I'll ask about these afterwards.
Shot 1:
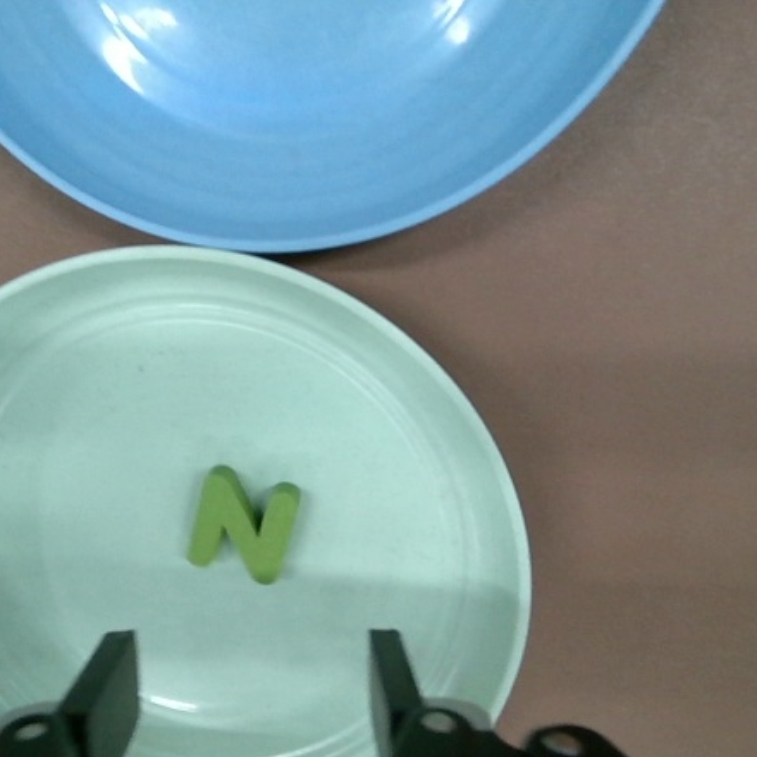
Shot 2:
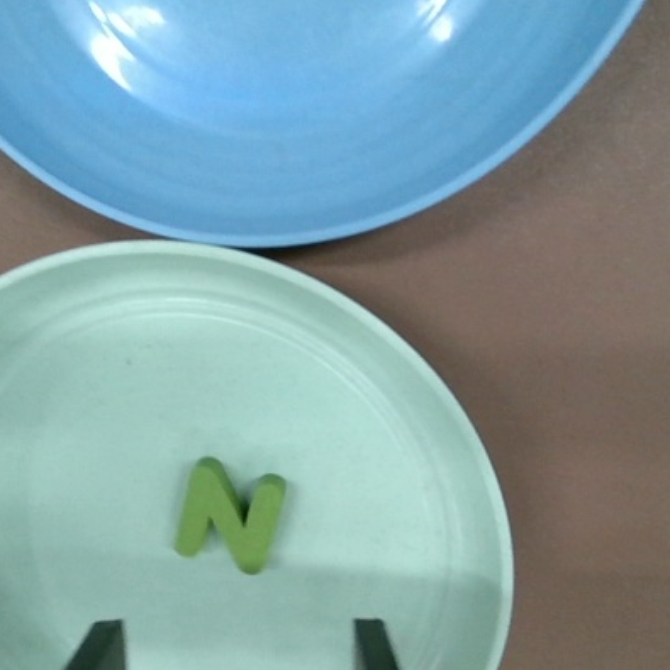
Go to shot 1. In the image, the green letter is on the left.
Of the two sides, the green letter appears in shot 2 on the left.
